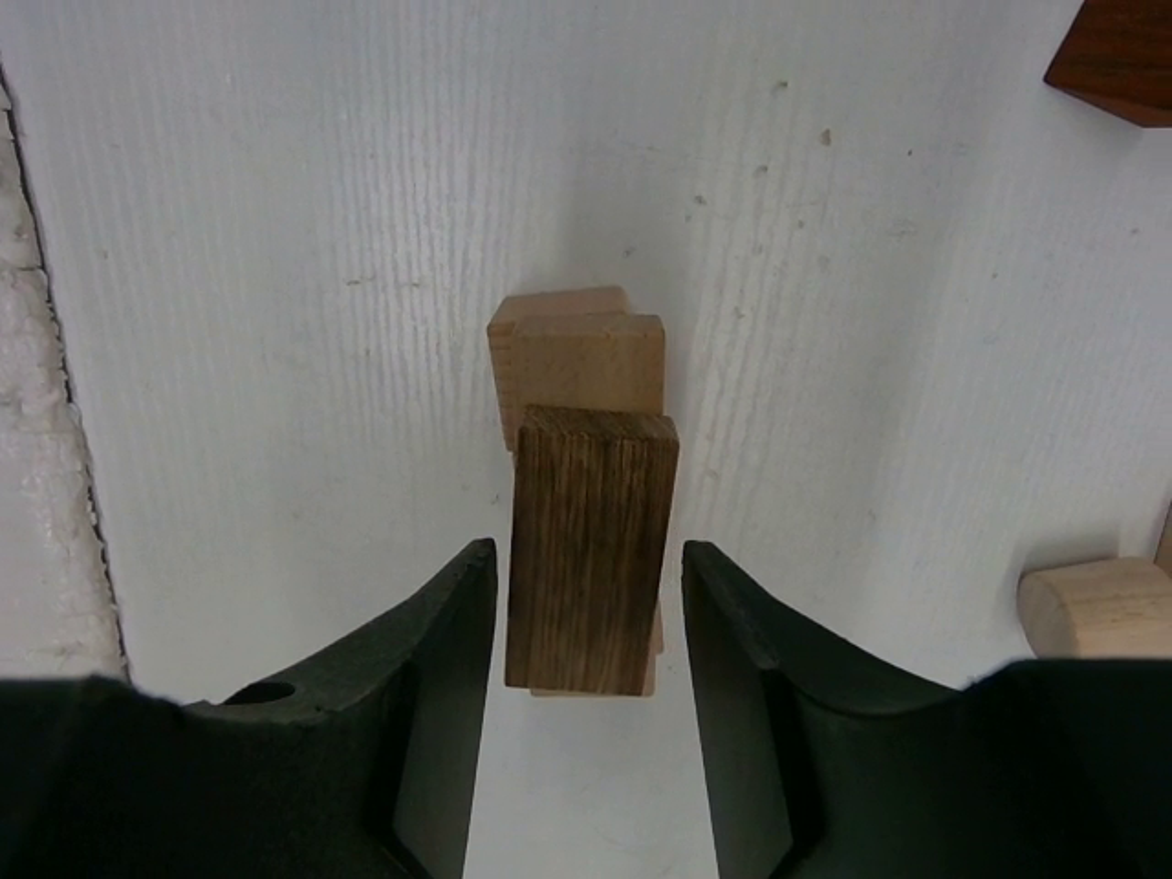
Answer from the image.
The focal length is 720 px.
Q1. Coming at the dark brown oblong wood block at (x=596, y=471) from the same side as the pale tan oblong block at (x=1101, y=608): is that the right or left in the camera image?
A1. Right

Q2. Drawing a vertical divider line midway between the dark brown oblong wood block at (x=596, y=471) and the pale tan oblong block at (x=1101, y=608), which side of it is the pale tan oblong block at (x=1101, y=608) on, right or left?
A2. Right

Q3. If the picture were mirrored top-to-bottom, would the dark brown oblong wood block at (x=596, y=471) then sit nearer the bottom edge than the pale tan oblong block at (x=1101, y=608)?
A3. Yes

